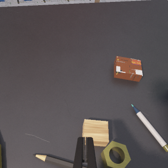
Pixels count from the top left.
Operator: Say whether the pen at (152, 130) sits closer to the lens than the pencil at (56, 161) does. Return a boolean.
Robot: false
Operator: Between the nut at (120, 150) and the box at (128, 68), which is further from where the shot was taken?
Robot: the box
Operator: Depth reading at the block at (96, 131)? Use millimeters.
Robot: 260 mm
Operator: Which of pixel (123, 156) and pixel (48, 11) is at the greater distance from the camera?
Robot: pixel (48, 11)
